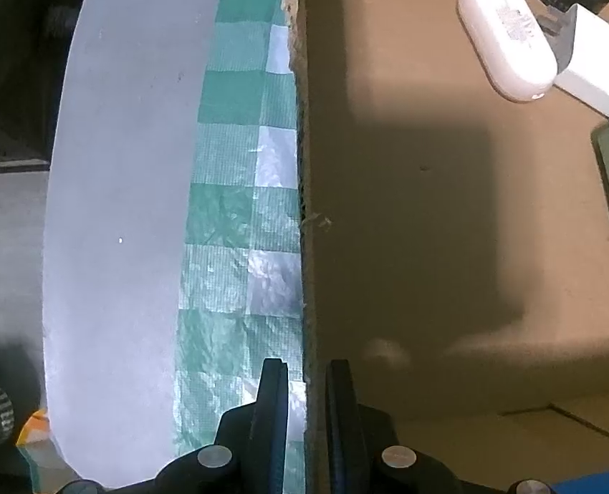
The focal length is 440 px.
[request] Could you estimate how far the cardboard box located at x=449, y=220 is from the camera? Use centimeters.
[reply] 20.0 centimeters
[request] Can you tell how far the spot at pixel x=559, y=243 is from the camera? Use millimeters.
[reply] 200 millimeters
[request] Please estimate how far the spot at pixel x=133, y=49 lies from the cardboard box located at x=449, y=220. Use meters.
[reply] 0.189 meters
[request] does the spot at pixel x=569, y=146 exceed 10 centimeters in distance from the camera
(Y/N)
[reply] Y
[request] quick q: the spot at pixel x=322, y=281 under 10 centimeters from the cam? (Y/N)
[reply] N
